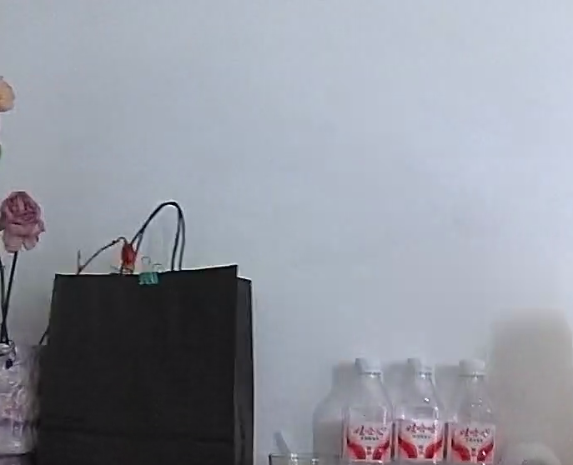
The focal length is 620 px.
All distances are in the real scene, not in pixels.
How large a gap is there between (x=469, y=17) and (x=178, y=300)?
58.6 cm

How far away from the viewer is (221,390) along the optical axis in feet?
2.15

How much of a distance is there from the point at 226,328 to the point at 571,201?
482 millimetres

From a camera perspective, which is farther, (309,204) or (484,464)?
(309,204)

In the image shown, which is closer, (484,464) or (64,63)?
(484,464)

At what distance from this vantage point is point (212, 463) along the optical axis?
2.087 feet

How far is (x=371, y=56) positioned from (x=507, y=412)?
1.683ft

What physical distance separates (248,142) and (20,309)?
405 millimetres

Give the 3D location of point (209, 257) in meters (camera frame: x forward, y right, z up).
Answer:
(0.818, -0.101, -0.032)

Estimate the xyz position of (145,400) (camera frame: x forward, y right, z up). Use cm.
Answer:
(67.2, -16.0, -18.8)

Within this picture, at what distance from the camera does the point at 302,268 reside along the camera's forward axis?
796 millimetres

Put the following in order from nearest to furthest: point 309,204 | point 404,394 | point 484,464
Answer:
point 484,464 → point 404,394 → point 309,204

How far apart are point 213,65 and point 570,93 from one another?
0.51 m

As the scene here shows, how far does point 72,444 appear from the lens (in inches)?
26.34

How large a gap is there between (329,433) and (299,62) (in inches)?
20.27

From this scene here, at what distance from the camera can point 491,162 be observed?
79.7 cm

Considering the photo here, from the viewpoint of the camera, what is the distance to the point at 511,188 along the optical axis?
30.89 inches

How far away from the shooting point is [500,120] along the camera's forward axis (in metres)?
0.81

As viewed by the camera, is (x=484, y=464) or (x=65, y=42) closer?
(x=484, y=464)

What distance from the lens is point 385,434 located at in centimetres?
67.8

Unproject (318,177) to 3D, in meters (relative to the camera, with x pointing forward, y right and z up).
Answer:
(0.824, 0.042, 0.074)

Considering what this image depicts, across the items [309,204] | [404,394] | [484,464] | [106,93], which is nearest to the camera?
[484,464]

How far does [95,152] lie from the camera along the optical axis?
0.89 m
